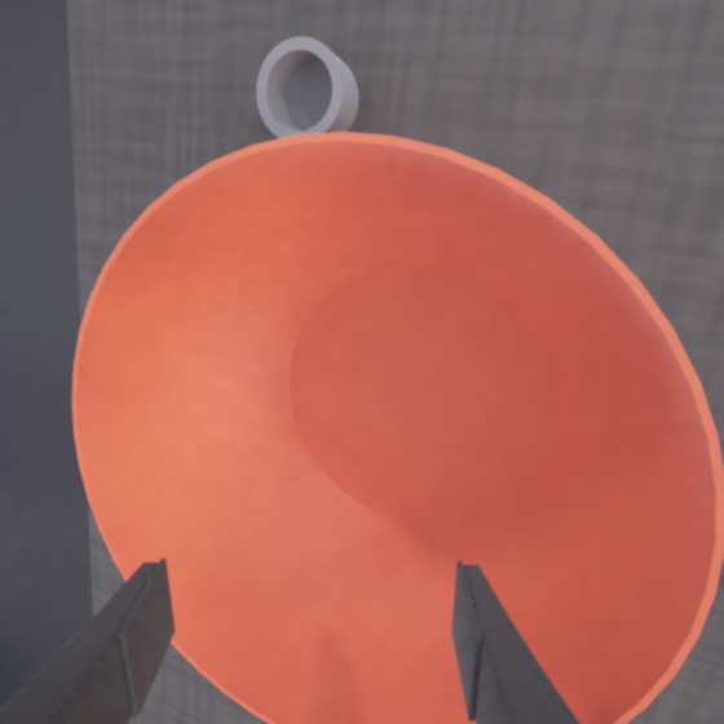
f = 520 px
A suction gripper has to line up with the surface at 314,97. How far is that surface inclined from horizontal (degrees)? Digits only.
0
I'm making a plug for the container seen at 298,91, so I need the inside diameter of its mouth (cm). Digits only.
2.4
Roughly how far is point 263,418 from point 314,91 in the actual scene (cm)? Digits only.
11.9
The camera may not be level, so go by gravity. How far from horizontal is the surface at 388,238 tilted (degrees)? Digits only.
45
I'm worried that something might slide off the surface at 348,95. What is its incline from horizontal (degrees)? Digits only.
88
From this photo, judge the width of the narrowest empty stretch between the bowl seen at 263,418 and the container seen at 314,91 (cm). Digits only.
2.8
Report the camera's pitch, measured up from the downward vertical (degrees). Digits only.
25
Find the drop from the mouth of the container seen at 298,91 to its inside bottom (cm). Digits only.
1.2
